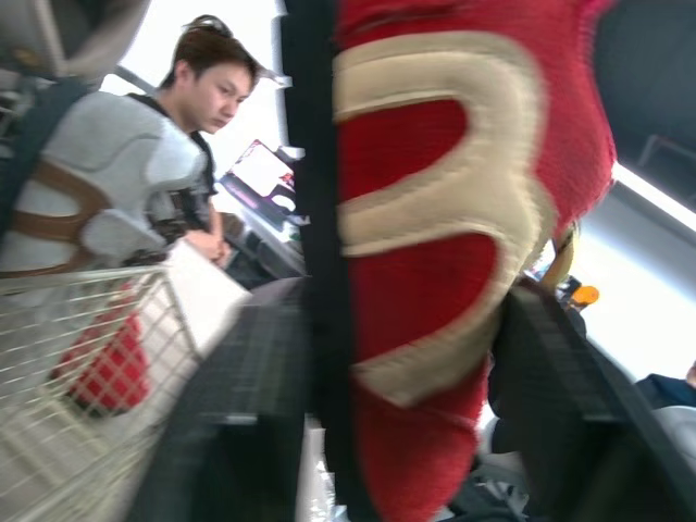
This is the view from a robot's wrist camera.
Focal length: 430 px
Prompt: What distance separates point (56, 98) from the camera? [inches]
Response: 6.9 in

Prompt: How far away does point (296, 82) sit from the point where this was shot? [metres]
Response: 0.072 m

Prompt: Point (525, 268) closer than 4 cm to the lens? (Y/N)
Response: N

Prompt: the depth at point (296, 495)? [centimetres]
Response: 6.6 cm

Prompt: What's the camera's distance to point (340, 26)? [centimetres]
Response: 6.8 cm

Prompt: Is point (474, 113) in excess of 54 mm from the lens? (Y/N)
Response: Y

